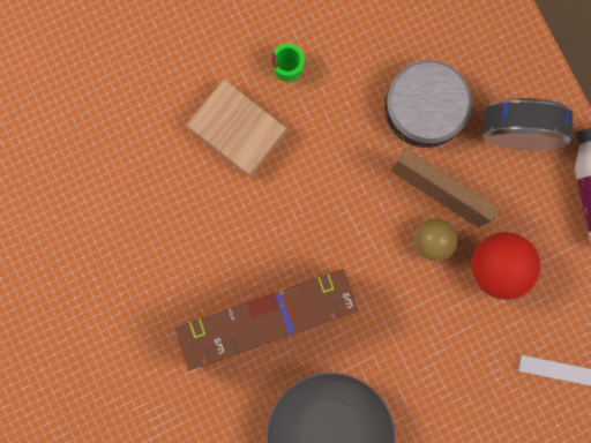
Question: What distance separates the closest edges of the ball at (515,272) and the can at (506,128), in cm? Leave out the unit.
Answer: 9.0

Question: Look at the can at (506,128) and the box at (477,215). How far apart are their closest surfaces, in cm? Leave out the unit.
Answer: 5.8

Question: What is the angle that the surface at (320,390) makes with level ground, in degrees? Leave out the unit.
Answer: 31

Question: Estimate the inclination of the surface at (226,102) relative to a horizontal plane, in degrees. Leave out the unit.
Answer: 0

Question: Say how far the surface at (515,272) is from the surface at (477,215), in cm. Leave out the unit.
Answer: 6.6

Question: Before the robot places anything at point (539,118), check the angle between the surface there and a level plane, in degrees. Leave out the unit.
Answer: 0

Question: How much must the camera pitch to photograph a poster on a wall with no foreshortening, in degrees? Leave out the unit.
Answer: 84

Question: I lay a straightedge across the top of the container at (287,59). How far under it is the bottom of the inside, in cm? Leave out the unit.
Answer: 2.8

